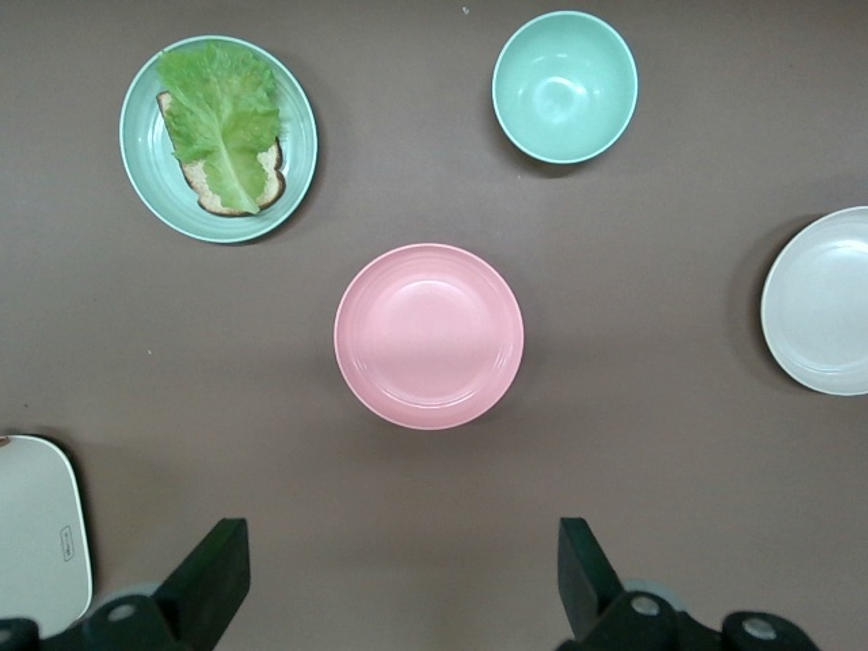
Compute the depth of the pink plate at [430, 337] in camera coordinates. Tell me briefly.
Answer: The camera depth at the pink plate is 57.3 cm.
Which horizontal and vertical shift centers the end effector on the pink plate? Use a full sentence.
Answer: The in-plane displacement between the gripper axis and the pink plate amounts to 0.1 cm right and 2.0 cm up.
